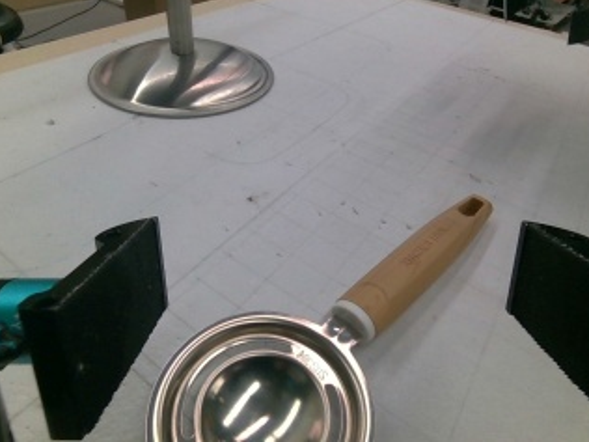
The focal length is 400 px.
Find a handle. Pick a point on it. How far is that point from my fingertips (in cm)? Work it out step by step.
Where the fingertips would meet: at (333, 241), depth ≈ 11.2 cm
Handle: at (394, 284), depth ≈ 16.5 cm
Ahead = object depth - fingertip depth = 16.5 - 11.2 = 5.3 cm
Right of the fingertips ≈ 3.0 cm
Down from the fingertips ≈ 2.1 cm
Distance = sqrt(ahead^2 + right^2 + down^2) = sqrt(5.3^2 + 3.0^2 + 2.1^2) = 6.4 cm
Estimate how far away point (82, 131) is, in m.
0.27
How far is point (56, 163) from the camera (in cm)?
23.7
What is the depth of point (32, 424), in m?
0.12
